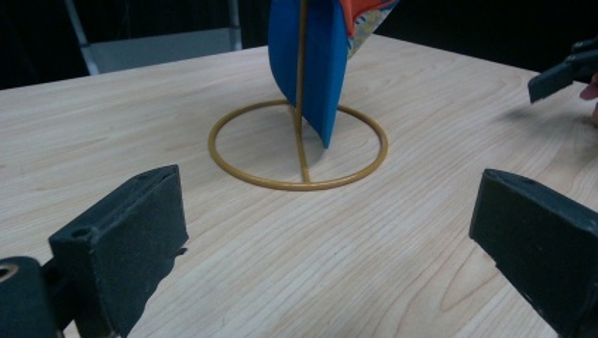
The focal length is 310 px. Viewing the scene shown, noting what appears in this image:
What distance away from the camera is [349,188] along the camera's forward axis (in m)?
0.225

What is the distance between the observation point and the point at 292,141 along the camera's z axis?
0.908ft

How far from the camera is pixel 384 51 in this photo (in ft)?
1.811

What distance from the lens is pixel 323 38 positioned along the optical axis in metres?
0.213

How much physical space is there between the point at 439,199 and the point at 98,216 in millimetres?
209

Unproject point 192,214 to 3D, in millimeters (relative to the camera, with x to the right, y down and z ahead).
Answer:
(-69, 29, 198)

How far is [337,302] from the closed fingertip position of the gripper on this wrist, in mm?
69

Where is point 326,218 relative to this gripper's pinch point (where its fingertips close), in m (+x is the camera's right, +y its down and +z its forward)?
(0.008, 0.025, 0.084)

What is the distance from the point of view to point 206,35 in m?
1.696

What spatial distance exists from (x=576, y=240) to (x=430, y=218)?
144 millimetres

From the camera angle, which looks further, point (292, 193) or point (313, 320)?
point (292, 193)

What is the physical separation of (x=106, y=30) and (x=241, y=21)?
3.053ft

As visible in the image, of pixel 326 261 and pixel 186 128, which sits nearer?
pixel 326 261

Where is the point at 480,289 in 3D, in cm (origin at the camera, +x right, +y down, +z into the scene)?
(9.4, 6.2, 15.7)

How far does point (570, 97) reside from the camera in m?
0.386

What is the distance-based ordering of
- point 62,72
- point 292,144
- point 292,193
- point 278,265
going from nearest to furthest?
point 278,265
point 292,193
point 292,144
point 62,72

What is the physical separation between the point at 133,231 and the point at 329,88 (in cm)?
17.7

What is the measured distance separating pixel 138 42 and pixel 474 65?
5.097 ft

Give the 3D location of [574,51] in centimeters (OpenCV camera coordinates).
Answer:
(28.2, -12.1, 31.2)

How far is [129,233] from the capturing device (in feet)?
0.216

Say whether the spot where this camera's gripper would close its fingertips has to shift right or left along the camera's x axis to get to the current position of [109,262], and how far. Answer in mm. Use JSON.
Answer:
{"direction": "left", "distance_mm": 47}

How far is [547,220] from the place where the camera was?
6.6cm

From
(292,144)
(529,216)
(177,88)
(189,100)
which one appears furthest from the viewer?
(177,88)

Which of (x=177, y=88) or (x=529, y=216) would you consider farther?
(x=177, y=88)

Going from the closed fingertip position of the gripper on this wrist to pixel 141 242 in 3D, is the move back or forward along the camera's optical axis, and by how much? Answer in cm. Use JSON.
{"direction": "back", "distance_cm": 4.3}

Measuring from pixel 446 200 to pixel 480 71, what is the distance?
0.356 meters

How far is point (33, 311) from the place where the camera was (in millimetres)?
50
